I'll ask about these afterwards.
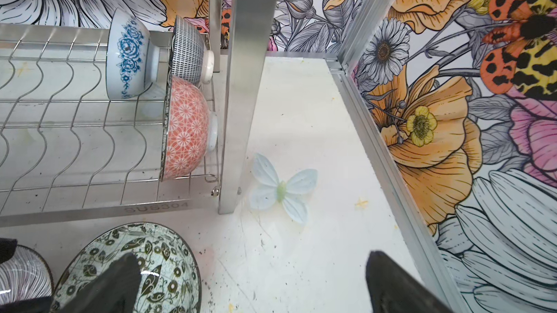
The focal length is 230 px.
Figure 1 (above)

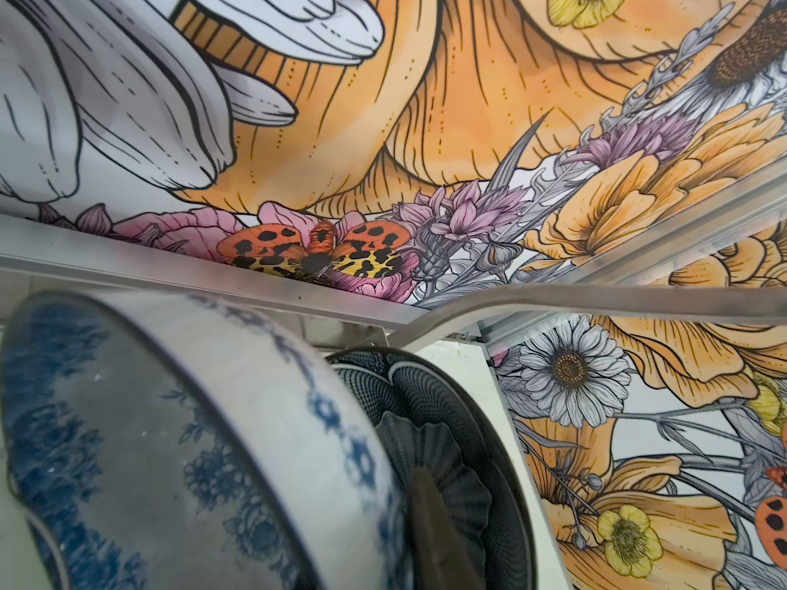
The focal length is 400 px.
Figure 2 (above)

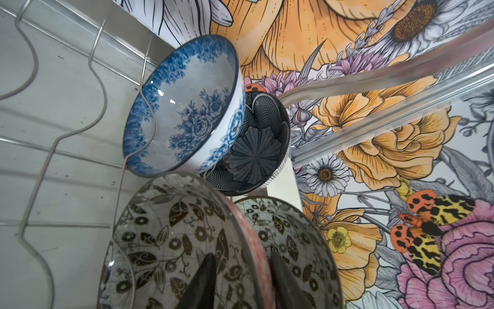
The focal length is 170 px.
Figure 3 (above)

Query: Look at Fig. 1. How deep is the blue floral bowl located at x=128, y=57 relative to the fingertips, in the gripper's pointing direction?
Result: Around 236 millimeters to go.
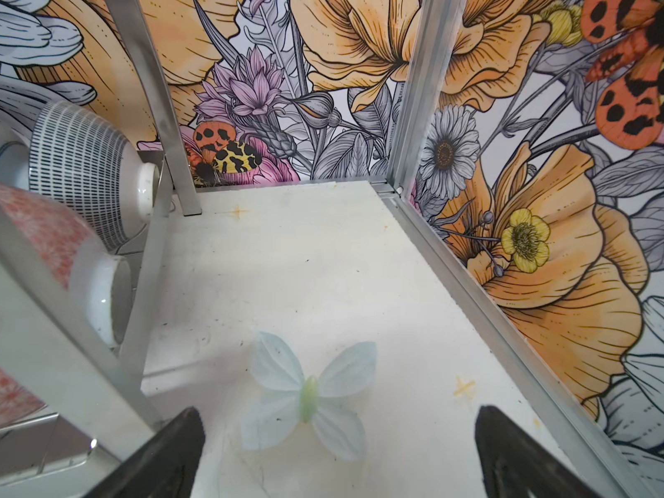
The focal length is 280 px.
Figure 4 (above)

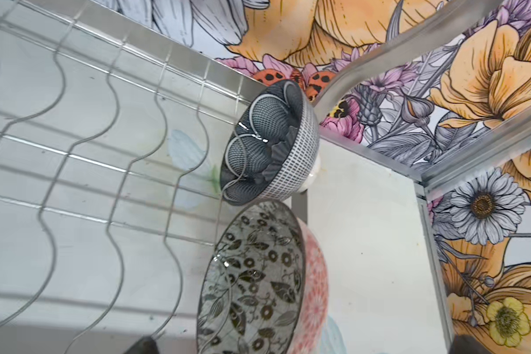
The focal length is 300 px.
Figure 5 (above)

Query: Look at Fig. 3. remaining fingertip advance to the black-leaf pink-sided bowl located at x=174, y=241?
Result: The black-leaf pink-sided bowl located at x=174, y=241: 32 millimeters.
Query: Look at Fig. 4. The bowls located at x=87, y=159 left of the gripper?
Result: Yes.
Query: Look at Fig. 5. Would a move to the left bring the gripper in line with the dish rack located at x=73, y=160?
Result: Yes.
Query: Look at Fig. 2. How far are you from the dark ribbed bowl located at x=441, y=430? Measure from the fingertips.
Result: About 81 millimeters straight-line.
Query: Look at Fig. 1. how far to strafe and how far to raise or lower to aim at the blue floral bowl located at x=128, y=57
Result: 151 millimeters to the left and 37 millimeters up, roughly.
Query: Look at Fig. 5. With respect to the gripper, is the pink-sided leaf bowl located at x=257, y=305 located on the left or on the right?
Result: Left, that's it.
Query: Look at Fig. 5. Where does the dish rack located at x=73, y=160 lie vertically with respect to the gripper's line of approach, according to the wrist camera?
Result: 4 millimeters up relative to the gripper axis.
